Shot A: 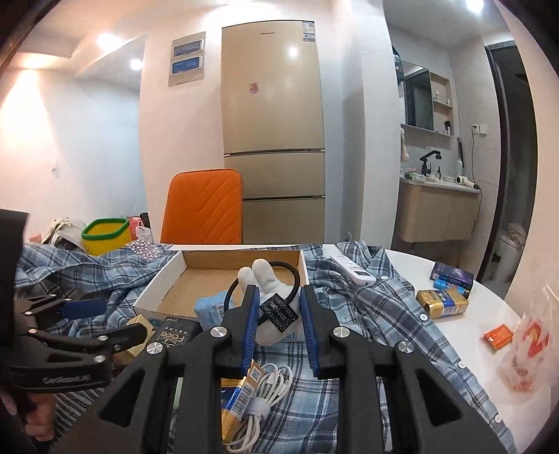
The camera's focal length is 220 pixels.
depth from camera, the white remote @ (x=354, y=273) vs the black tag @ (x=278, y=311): farther
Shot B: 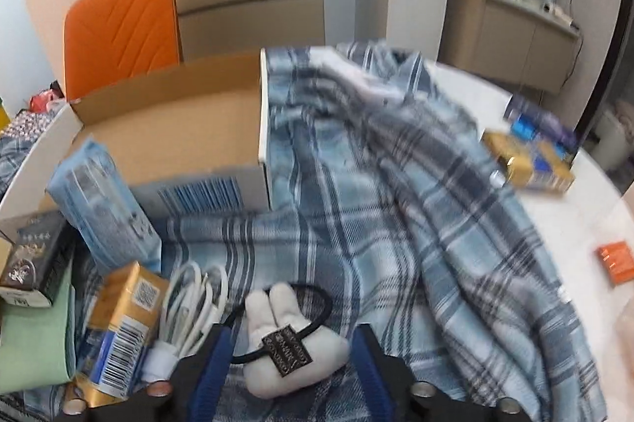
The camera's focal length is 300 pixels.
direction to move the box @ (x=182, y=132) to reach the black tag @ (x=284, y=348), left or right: right
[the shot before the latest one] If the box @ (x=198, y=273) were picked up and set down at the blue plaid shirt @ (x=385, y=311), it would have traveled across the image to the right.
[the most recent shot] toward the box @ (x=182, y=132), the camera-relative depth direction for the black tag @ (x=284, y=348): farther
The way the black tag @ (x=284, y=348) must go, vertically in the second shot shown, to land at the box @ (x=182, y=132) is up.
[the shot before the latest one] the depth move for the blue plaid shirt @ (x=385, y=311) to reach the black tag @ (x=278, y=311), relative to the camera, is closer
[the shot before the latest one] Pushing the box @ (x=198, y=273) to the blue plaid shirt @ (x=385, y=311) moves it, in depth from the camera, closer
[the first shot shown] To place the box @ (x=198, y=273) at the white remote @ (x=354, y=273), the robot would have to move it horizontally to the right in the image.
